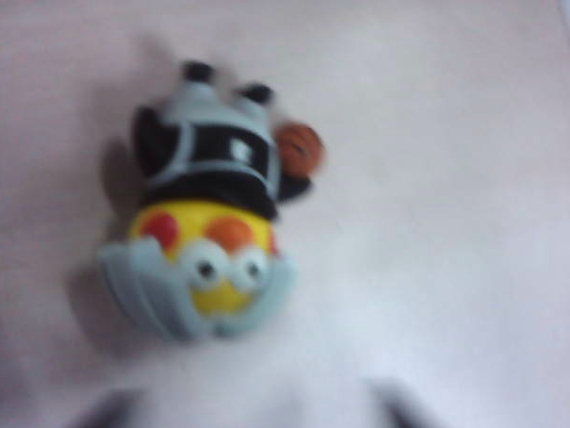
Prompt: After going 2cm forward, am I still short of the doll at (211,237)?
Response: no

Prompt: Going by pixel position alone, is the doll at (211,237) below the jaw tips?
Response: no

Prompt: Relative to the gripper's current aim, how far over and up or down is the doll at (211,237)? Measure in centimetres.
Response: left by 0.8cm, up by 3.6cm

